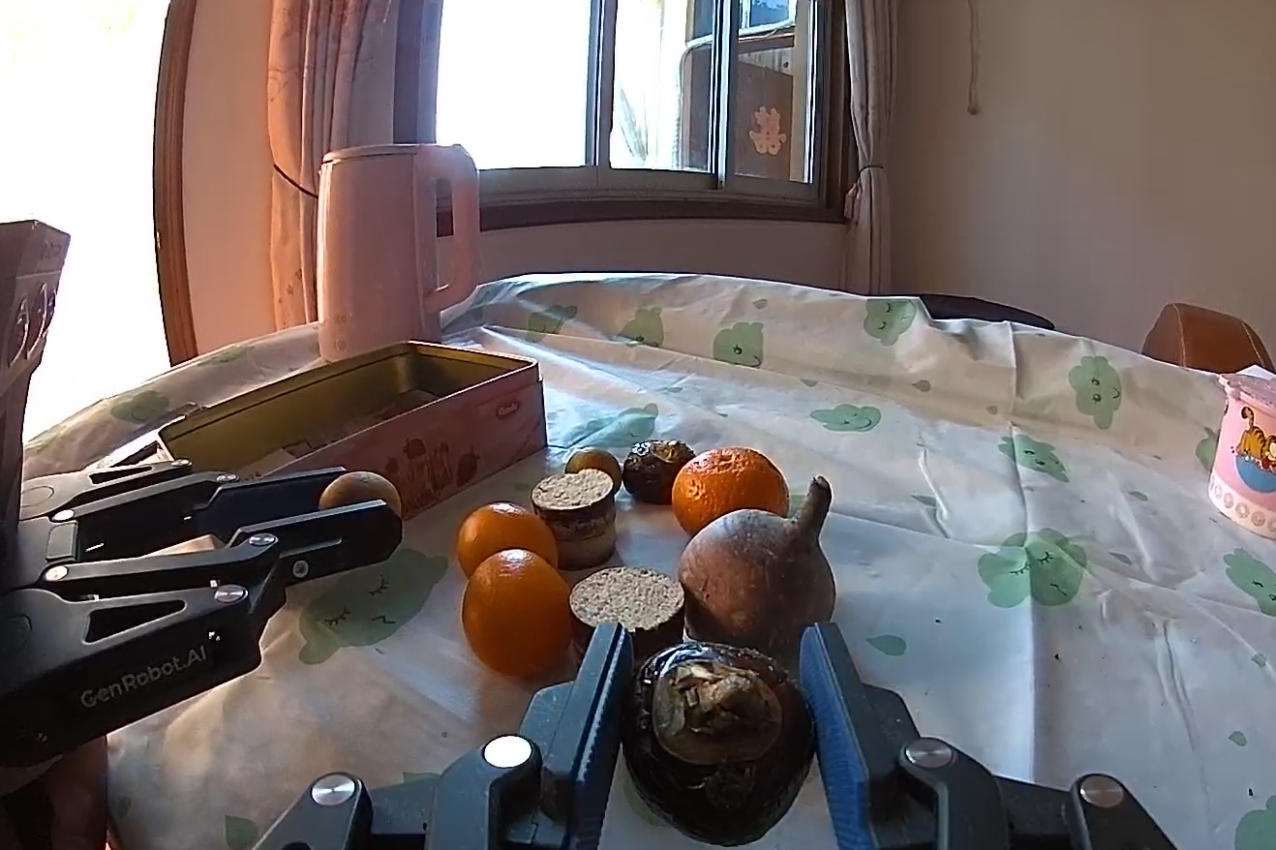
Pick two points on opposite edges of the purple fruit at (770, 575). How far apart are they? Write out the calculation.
Real size ~ 4.5 cm
Edges: (679, 580), (832, 573)
Size in pixels = sqrt((832 - 679)**2 + (580 - 573)**2) = 153 px
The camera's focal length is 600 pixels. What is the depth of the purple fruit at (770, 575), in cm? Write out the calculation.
Depth = focal length * real size / size in pixels = 600 * 4.5 / 153 = 17.6 cm
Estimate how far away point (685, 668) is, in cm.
10.3
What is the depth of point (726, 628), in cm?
16.2
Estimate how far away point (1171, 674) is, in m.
0.163
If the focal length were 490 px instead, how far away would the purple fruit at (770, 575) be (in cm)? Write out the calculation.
Depth = focal length * real size / size in pixels = 490 * 4.5 / 153 = 14.4 cm
